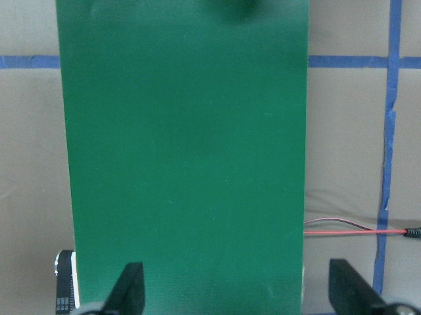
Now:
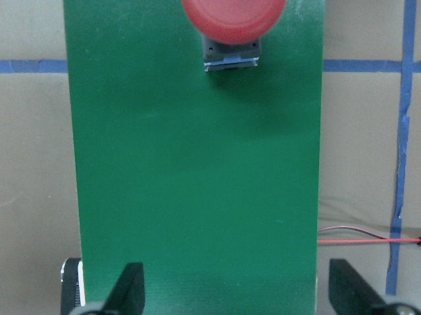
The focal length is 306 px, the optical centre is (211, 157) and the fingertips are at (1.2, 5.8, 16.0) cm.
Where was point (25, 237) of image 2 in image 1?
[20, 230]
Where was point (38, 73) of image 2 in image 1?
[31, 69]
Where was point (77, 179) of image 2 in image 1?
[71, 172]
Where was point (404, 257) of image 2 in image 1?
[391, 249]
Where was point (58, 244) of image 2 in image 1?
[53, 236]
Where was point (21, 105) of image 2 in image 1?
[15, 100]
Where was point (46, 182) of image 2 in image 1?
[40, 175]
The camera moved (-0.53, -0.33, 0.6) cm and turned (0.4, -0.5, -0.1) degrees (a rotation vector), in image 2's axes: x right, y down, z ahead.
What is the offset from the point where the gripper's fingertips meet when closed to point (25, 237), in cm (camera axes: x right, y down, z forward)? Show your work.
In image 1: (20, 230)
Lens distortion: small
Without the rotation = (20, 230) rotated by (-0.4, 0.5, 0.1) degrees = (23, 232)
Shift in y = 232 - 237 = -5 px, too small to triangulate
Depth ≈ 26.2 cm
Right of the camera = (x - centre x) × depth / focal length = (25 - 211) × 26.2 / 306 = -15.9 cm
Down from the camera = (y - centre y) × depth / focal length = (237 - 157) × 26.2 / 306 = 6.8 cm
From the fingertips = (right, down, depth) - fingertips = (-15.9, 6.8, 26.2) - (1.2, 5.8, 16.0) = (-17.1, 1.0, 10.2) cm
Would the fingertips close on that exact spot? no
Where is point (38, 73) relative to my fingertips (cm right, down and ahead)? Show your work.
In image 1: (31, 69)
Lens distortion: small
Without the rotation = (31, 69) rotated by (-0.4, 0.5, 0.1) degrees = (35, 71)
Shift in x = 35 - 38 = -3 px, too small to triangulate
Depth ≈ 24.5 cm
Right of the camera = (x - centre x) × depth / focal length = (38 - 211) × 24.5 / 306 = -13.9 cm
Down from the camera = (y - centre y) × depth / focal length = (73 - 157) × 24.5 / 306 = -6.7 cm
From the fingertips = (right, down, depth) - fingertips = (-13.9, -6.7, 24.5) - (1.2, 5.8, 16.0) = (-15.1, -12.5, 8.5) cm
Would the fingertips close on that exact spot? no
